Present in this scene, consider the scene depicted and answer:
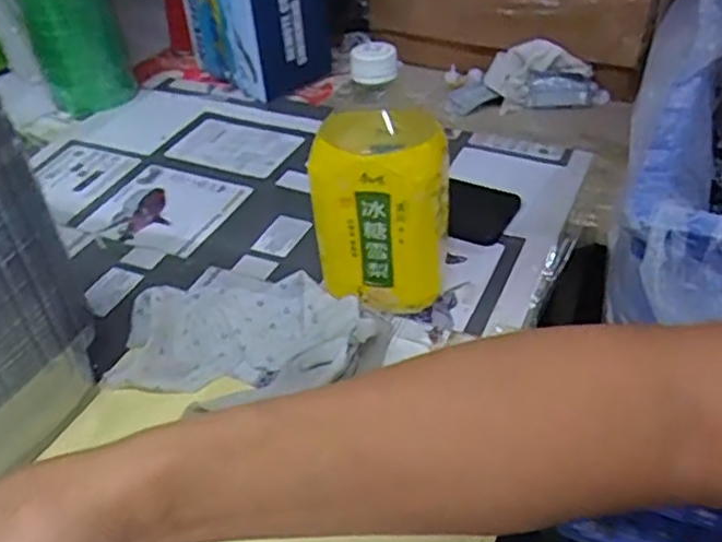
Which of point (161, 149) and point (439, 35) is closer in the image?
point (161, 149)

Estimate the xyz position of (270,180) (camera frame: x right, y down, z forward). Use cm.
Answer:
(-9.2, -9.2, 73.0)

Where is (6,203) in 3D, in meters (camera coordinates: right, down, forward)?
(-0.200, -0.038, 0.404)

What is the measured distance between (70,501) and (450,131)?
64.4 centimetres

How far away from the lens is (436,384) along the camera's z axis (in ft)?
0.996

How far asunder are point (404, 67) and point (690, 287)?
0.508 metres

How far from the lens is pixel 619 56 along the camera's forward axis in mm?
827

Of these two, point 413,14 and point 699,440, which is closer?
point 699,440

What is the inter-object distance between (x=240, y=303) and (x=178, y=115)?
38.8 cm

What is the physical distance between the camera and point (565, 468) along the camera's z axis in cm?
29.7

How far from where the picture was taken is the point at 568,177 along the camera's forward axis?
0.692 meters

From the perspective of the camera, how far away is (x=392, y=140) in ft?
1.807

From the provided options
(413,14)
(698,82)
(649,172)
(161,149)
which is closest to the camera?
(649,172)

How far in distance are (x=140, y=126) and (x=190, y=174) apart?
0.154 m

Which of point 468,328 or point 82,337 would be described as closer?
point 82,337

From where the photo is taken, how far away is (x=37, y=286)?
441mm

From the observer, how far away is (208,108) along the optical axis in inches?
33.80

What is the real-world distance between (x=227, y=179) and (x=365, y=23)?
35.1 centimetres

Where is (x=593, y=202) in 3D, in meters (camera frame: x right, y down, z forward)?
(0.215, -0.063, 0.664)

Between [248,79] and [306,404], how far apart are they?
2.149 ft

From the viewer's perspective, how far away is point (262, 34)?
2.710 feet

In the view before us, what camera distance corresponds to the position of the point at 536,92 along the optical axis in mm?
831

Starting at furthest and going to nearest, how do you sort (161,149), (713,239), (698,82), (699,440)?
(161,149)
(698,82)
(713,239)
(699,440)
